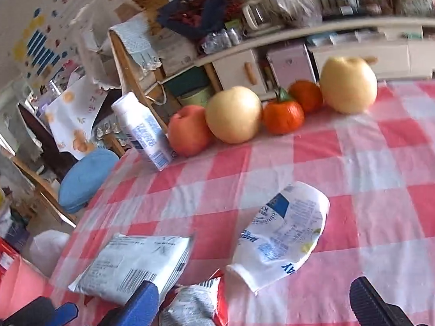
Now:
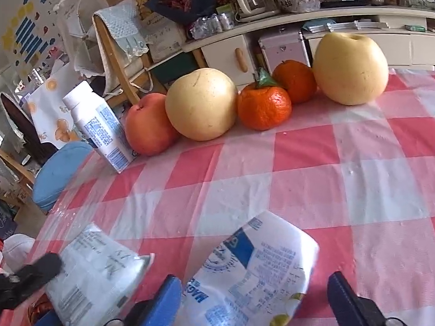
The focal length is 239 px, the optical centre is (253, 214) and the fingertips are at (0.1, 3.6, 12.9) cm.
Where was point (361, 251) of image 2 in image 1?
[358, 208]
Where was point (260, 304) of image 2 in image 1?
[295, 238]
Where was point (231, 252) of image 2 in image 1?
[272, 209]
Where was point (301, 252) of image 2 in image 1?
[319, 202]
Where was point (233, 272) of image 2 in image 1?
[274, 222]
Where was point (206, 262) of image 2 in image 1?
[254, 219]
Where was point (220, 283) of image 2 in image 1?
[266, 230]
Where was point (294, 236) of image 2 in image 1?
[315, 193]
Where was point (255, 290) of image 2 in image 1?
[290, 231]
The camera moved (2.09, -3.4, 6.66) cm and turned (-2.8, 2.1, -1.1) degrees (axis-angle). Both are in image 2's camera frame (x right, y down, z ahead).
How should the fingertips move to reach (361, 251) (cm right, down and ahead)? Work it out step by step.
Same point in image 1: (358, 208)
Lens distortion: noticeable, but triangulation still works here
With the camera's turn undone = (358, 208) rotated by (2.8, -2.1, 1.1) degrees = (348, 198)
Disparity in y = 198 - 251 = -53 px
Pixels from centre = 198 - 214 = -16 px
Depth = (focal length · move down - pixels from centre · move ahead) / disparity = (239 · (-3.4) - (-16) · 6.66) / (-53) = (-812.6 - (-106.56)) / (-53) = -706.04 / (-53) = 13.3 cm
Right of the camera ≈ 6.5 cm
Down from the camera ≈ 2.2 cm
Offset = (right, down, depth) - fingertips = (6.5, 2.2, 13.3) - (0.1, 3.6, 12.9) = (6.4, -1.4, 0.4) cm
Would the fingertips close on that exact spot? no
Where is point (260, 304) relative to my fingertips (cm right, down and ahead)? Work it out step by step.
Same point in image 1: (295, 238)
Lens distortion: small
With the camera's turn undone = (295, 238) rotated by (2.8, -2.1, 1.1) degrees = (286, 227)
Disparity in y = 227 - 304 = -77 px
Pixels from centre = 227 - 214 = 13 px
Depth = (focal length · move down - pixels from centre · move ahead) / disparity = (239 · (-3.4) - 13 · 6.66) / (-77) = (-812.6 - 86.58) / (-77) = -899.18 / (-77) = 11.7 cm
Right of the camera ≈ 0.4 cm
Down from the camera ≈ 4.6 cm
Offset = (right, down, depth) - fingertips = (0.4, 4.6, 11.7) - (0.1, 3.6, 12.9) = (0.3, 1.0, -1.2) cm
Would the fingertips close on that exact spot? yes
